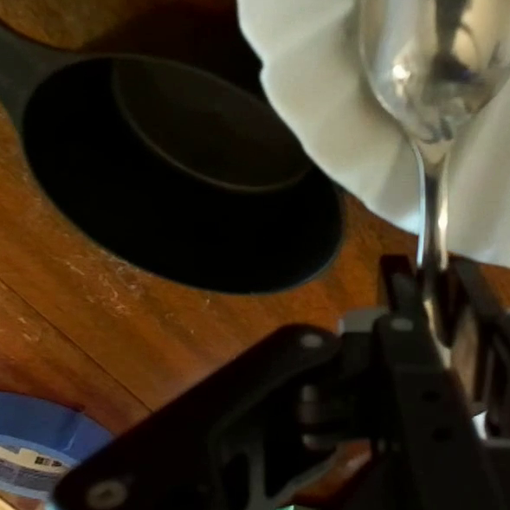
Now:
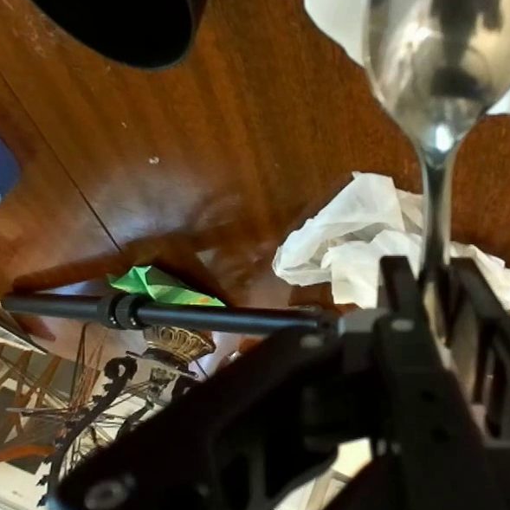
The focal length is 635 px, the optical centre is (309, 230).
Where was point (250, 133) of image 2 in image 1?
hidden
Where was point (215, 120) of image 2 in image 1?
hidden
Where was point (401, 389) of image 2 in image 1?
on the gripper
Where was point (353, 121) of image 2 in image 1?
out of view
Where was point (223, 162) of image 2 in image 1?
hidden
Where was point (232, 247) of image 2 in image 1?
hidden
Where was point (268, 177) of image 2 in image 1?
hidden
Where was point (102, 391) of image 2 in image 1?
out of view
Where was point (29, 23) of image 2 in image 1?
[105, 283]
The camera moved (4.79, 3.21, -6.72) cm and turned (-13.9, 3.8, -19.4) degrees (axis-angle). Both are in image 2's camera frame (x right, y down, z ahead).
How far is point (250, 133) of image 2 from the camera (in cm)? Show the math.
Same point in image 1: hidden, so can't triangulate
Estimated depth ≈ 34.3 cm
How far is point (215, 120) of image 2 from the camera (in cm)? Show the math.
Same point in image 1: hidden, so can't triangulate
Estimated depth ≈ 34.4 cm
